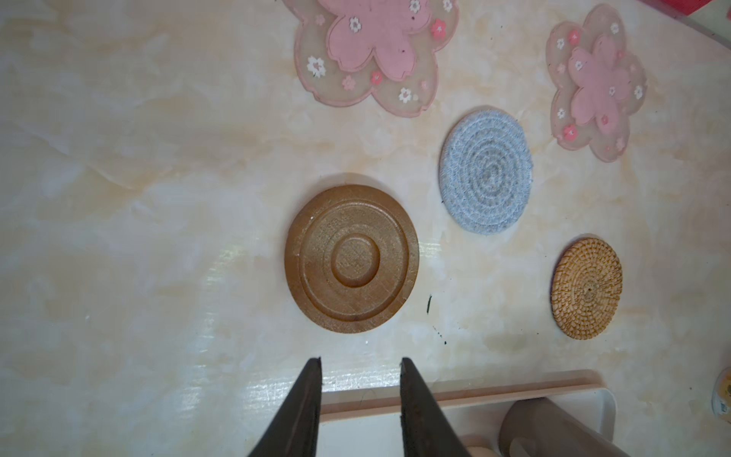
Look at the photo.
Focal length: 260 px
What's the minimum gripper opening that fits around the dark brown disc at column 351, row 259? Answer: Around 4.3 inches.
